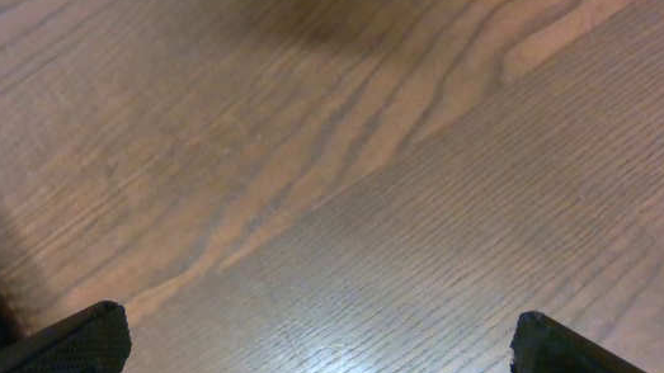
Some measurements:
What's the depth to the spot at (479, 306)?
26 cm
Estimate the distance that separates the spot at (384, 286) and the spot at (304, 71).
15 cm
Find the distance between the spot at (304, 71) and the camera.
27 cm
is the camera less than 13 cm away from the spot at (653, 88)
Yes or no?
No
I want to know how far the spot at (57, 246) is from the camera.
28 cm
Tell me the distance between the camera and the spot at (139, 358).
28 cm
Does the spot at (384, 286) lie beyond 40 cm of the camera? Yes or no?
No
